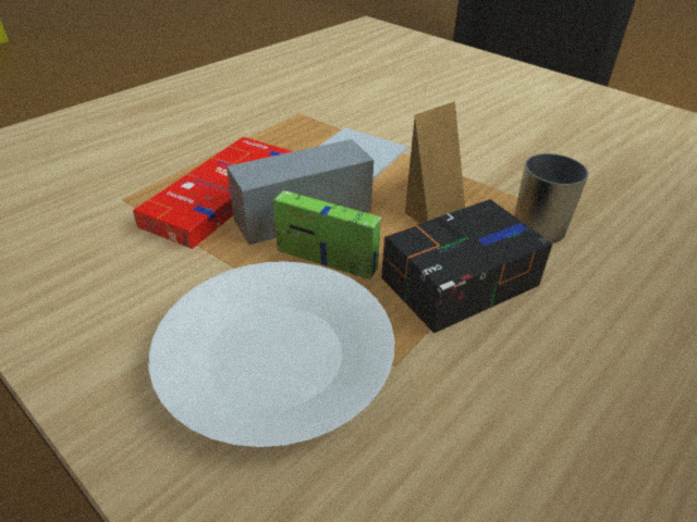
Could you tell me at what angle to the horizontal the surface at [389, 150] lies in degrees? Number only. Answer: 0
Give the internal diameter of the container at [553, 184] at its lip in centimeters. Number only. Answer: 4.9
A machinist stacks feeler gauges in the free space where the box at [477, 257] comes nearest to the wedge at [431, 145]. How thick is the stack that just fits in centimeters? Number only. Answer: 3.4
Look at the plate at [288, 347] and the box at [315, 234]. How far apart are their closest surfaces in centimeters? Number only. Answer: 2.2
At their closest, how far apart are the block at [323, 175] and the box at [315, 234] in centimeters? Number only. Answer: 0.8
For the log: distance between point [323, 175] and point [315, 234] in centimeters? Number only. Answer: 6.0
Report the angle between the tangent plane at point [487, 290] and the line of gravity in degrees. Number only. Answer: 0
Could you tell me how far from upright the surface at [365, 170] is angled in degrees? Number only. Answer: 0
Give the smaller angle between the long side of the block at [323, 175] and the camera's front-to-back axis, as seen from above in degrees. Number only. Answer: 63
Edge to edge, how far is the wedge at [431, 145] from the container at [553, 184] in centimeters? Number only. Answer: 4.4
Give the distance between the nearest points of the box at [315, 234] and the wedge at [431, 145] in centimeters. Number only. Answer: 7.4
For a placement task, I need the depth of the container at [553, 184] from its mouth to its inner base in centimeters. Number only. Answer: 5.6
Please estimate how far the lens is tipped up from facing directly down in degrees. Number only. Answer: 50
